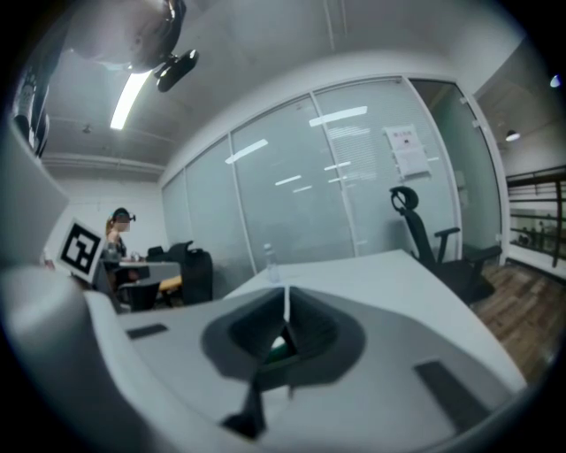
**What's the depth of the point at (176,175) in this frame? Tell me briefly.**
Along the camera's viewing axis, the point at (176,175) is 202.8 centimeters out.

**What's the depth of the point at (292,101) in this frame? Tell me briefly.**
Along the camera's viewing axis, the point at (292,101) is 114.5 centimeters out.

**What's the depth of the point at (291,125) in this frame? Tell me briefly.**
Along the camera's viewing axis, the point at (291,125) is 118.4 centimeters out.

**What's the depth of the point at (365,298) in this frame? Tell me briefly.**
Along the camera's viewing axis, the point at (365,298) is 41.1 centimeters out.

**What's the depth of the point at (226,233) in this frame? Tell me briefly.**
Along the camera's viewing axis, the point at (226,233) is 160.0 centimeters out.

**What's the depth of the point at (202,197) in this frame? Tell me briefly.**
Along the camera's viewing axis, the point at (202,197) is 173.5 centimeters out.

